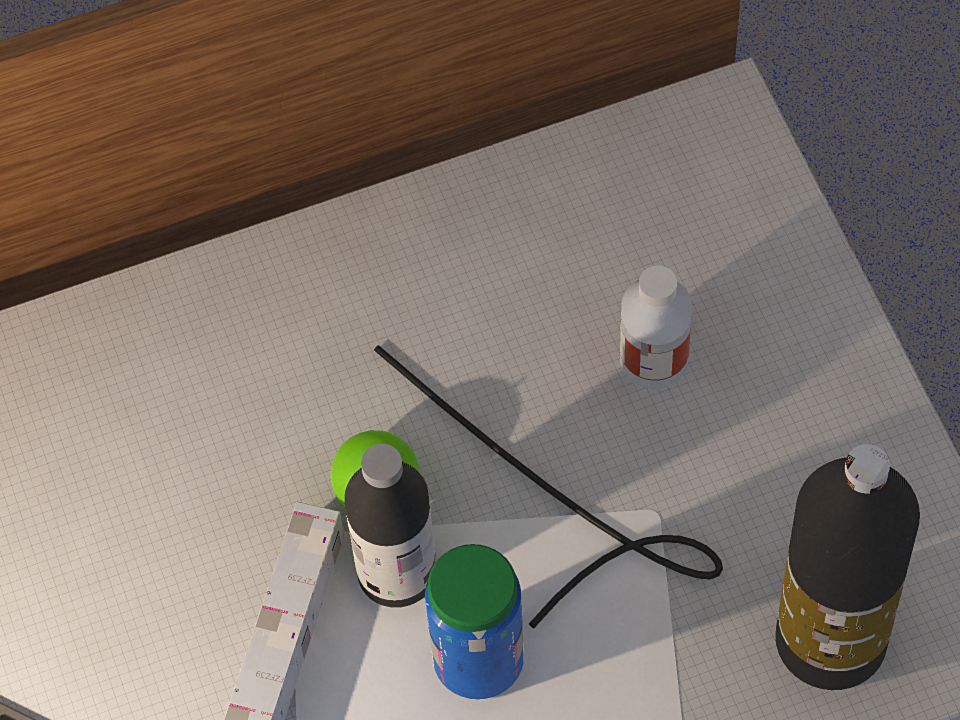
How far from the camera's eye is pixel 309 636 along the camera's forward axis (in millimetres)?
2168

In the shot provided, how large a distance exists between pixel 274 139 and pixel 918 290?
1.213 meters

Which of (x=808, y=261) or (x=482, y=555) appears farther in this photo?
(x=808, y=261)

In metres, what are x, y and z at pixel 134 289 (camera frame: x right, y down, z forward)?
(-0.293, -0.060, 2.334)

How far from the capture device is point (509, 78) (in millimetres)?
2411

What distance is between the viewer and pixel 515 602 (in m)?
2.044

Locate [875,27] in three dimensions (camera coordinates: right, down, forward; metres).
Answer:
(0.506, -0.425, 3.522)

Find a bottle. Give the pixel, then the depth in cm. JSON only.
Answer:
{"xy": [390, 528], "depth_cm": 206.2}

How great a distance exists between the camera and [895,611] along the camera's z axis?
206.3 cm

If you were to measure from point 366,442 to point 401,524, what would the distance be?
0.458 feet

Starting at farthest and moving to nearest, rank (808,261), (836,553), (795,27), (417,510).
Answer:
(795,27) > (808,261) > (417,510) > (836,553)

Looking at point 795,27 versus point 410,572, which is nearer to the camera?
point 410,572

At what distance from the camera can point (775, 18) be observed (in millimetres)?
3534

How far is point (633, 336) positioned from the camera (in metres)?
2.209

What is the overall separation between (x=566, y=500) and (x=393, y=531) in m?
0.207

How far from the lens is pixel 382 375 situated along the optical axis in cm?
228.7

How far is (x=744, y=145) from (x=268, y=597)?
591mm

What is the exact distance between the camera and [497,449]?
2.244 metres
